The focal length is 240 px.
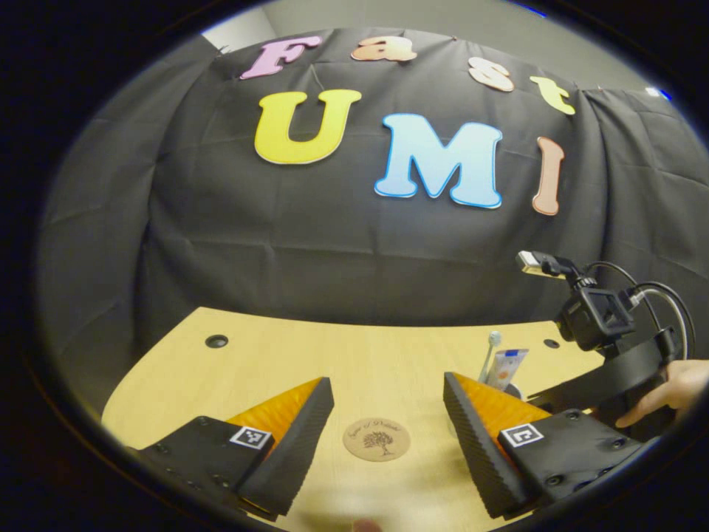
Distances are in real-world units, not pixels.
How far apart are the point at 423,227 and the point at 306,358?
0.55 metres

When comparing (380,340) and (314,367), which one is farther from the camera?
(380,340)

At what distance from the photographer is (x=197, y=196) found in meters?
0.73

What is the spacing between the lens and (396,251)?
2.423 ft

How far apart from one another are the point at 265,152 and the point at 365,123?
1.185 feet

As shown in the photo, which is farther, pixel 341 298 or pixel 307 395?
pixel 341 298

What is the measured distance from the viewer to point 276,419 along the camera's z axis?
86mm

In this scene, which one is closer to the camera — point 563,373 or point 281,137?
point 563,373

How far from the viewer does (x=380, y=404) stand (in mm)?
357

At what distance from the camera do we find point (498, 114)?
22.99 inches

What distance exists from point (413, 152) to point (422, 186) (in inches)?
5.40

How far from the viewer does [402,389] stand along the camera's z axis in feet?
1.31

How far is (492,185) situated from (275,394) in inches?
35.23

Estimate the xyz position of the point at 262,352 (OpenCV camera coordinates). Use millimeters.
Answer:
(-222, 224, 492)

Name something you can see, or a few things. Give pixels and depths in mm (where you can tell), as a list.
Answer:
- toothbrush (492,343)
- coaster (376,439): 273 mm

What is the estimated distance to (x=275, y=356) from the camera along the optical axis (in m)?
0.48

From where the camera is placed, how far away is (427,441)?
26.0cm

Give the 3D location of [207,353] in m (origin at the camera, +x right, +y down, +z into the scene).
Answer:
(-0.358, 0.227, 0.447)
